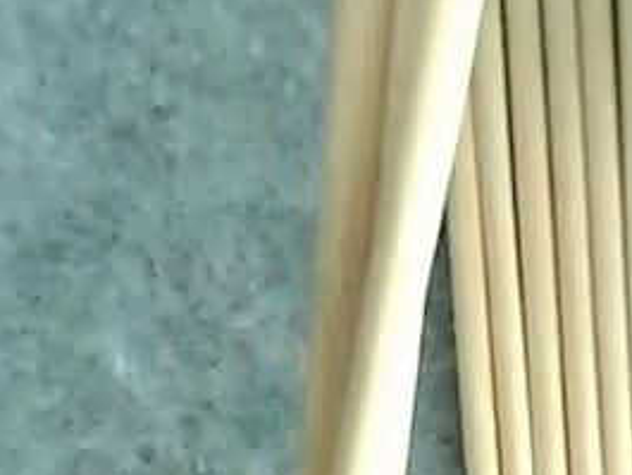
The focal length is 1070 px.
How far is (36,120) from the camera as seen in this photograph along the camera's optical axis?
180 mm

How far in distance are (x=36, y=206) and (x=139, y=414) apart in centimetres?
3.7

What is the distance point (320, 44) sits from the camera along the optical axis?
0.184 m

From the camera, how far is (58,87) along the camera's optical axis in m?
0.180

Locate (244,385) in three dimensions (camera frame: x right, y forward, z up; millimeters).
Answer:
(-12, 179, -25)

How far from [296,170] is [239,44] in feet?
0.074

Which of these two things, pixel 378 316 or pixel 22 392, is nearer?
pixel 378 316

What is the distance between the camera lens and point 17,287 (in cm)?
17.8

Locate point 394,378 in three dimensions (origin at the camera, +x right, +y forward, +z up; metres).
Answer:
(0.008, 0.110, -0.015)

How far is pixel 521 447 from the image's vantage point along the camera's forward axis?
0.179 metres

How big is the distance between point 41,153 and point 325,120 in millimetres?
46

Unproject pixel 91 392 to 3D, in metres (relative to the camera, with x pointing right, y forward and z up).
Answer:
(-0.036, 0.177, -0.025)

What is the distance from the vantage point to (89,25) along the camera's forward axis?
181mm

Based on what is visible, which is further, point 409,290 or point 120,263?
point 120,263

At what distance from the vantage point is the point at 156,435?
0.177m

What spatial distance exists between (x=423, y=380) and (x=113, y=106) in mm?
68

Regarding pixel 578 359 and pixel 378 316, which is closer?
pixel 378 316

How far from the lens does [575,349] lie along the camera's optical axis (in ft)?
0.594

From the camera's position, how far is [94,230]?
17.9 centimetres

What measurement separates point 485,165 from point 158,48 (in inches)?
2.25

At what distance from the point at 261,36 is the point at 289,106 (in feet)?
0.040
